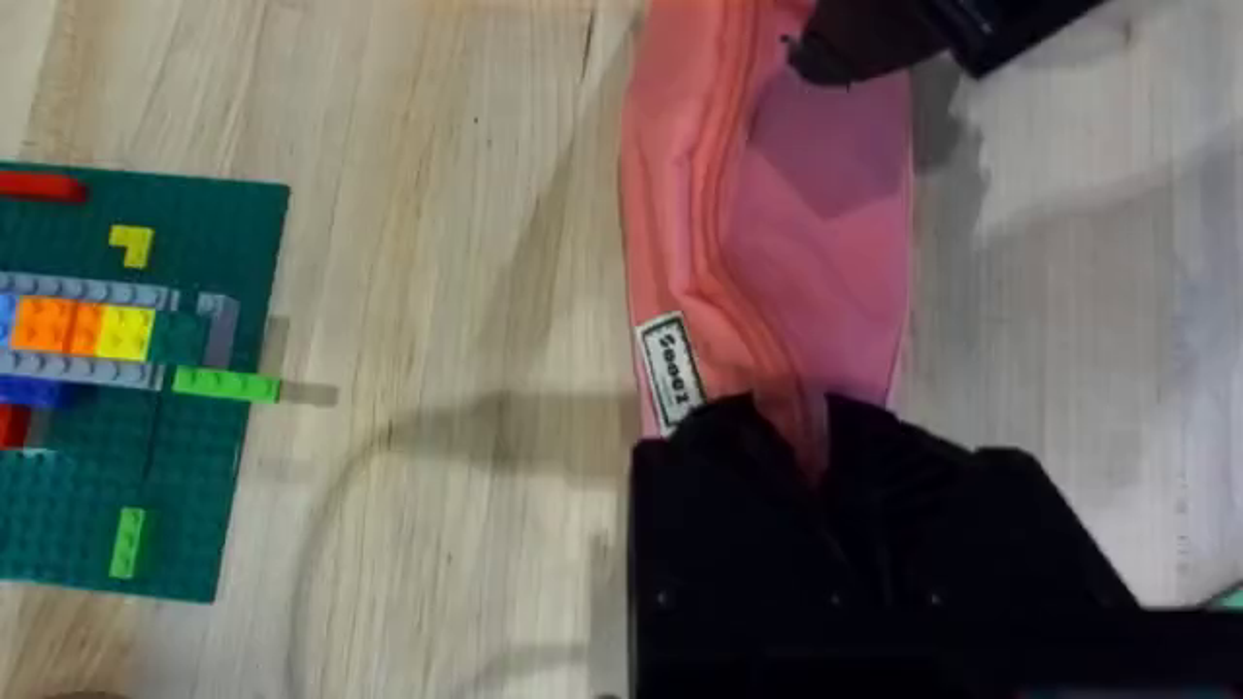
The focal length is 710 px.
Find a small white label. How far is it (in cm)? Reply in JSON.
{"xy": [674, 381], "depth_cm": 19.5}
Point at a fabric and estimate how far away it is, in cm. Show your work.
Location: (766, 158)
Edges: (626, 235), (909, 235)
Span in the image = 909 - 626 = 283 px
Physical span ~ 8.5 cm
Distance = focal length * physical span / span in the image = 710 * 8.5 / 283 = 21.3 cm
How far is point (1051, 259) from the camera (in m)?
0.265
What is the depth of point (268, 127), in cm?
28.8
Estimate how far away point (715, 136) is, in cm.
19.6
